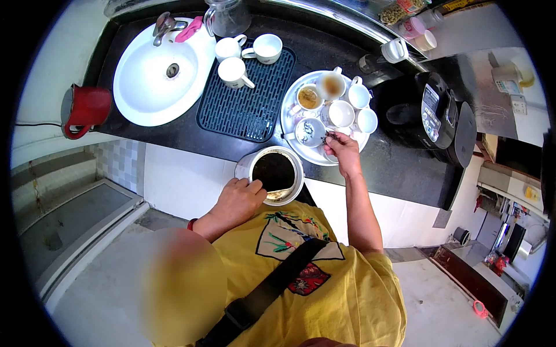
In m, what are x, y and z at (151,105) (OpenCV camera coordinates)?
(-0.487, -0.255, 0.488)

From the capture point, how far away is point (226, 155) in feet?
1.793

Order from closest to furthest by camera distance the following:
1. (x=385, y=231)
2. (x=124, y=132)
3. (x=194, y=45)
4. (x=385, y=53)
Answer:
(x=385, y=53)
(x=194, y=45)
(x=124, y=132)
(x=385, y=231)

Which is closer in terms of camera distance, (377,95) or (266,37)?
(266,37)

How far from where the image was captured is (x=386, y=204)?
143.4 cm

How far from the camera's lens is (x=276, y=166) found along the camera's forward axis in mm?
503

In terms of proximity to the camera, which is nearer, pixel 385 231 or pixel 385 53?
pixel 385 53

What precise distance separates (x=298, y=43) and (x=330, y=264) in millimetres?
624

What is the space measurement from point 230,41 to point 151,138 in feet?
1.415

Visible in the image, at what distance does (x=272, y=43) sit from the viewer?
15.43 inches

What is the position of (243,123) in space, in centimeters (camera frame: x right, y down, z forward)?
(-12.1, -15.3, 51.3)

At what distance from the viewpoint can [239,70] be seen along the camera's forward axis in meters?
0.395

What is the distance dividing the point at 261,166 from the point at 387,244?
174.5 centimetres

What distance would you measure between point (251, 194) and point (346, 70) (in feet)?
1.717

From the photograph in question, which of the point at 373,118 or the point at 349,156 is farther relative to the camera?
the point at 373,118

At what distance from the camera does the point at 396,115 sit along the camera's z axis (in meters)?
0.504

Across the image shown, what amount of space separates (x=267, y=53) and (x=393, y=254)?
1950 mm

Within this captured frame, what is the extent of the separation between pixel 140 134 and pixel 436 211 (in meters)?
2.811

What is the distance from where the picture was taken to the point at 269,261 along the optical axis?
22.8 centimetres

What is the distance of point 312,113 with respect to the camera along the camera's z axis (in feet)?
1.768

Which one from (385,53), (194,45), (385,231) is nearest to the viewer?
(385,53)

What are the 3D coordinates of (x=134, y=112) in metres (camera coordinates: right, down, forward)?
(-0.565, -0.235, 0.466)

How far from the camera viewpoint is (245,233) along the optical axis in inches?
11.05
